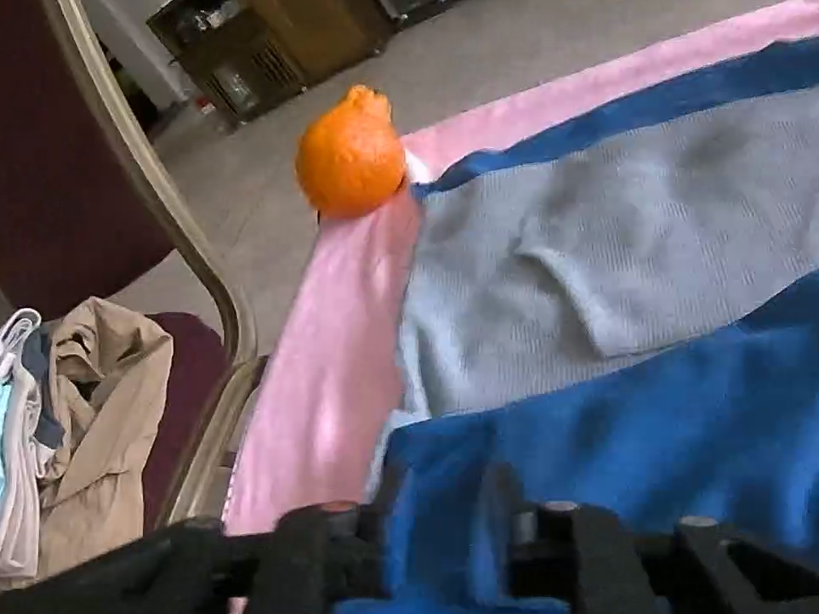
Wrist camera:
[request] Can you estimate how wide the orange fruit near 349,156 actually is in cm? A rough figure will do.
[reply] 9 cm
